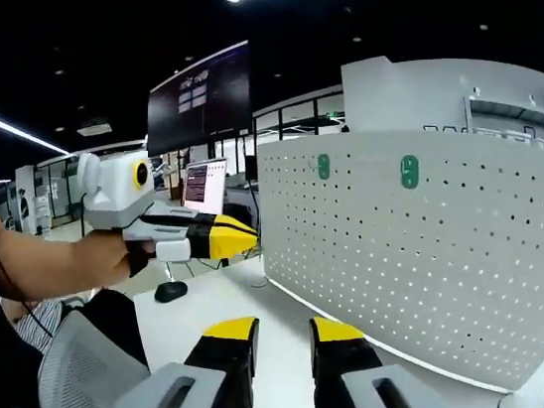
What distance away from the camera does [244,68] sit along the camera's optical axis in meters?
0.575

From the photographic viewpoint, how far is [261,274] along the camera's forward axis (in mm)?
611

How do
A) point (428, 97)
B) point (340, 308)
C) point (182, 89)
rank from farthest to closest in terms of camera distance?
point (428, 97), point (182, 89), point (340, 308)

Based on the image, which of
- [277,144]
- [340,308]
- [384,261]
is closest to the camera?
[384,261]

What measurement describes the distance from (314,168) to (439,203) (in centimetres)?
22.7

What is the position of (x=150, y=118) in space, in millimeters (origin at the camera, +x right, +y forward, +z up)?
(-583, 828, 420)

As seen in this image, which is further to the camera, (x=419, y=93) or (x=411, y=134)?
(x=419, y=93)

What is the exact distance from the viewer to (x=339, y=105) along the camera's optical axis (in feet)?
11.390

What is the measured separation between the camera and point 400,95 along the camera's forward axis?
207.8 centimetres

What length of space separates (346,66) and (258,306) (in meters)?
3.264

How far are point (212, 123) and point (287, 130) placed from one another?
4133mm

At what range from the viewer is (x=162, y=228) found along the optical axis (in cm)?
17.7

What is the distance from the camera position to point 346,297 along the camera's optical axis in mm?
351

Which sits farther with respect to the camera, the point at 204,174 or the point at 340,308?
the point at 204,174

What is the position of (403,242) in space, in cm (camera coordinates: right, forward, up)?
(18.8, 25.4, -5.2)

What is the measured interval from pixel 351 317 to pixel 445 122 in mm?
2678

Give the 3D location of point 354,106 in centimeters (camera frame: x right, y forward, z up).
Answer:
(113.5, 255.1, 138.2)

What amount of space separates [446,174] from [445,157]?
21mm

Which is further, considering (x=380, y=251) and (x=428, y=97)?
(x=428, y=97)

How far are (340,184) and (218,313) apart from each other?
1.269 ft

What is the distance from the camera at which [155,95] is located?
794mm

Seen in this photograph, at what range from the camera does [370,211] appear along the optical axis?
29.5 cm

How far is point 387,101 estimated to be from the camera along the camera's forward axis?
2.221 meters
